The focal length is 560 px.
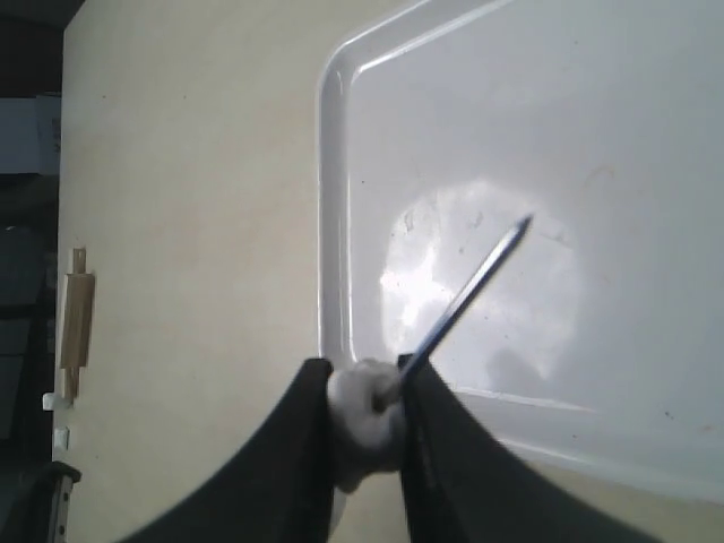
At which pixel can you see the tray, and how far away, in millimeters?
(634, 158), 185 millimeters

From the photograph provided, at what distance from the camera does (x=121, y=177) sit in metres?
0.61

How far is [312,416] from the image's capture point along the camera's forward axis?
0.297ft

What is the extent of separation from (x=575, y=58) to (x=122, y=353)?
20.97 inches

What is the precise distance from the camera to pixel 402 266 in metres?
0.27

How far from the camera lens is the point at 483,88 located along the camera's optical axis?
0.763ft

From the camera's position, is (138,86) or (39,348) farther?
(39,348)

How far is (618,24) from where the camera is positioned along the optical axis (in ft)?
0.62

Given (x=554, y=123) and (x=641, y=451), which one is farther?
(x=554, y=123)

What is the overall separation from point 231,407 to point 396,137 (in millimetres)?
236

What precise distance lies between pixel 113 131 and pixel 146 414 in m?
0.32

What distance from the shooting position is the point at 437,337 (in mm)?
248

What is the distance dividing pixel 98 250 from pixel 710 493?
0.66 metres

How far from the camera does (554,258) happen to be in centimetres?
20.6

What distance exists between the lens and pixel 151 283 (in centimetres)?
53.0

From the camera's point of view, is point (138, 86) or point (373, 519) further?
point (138, 86)

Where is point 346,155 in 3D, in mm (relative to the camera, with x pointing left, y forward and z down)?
(7, 304, -51)

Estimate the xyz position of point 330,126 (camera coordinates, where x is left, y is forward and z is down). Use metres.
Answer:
(0.016, 0.310, -0.068)
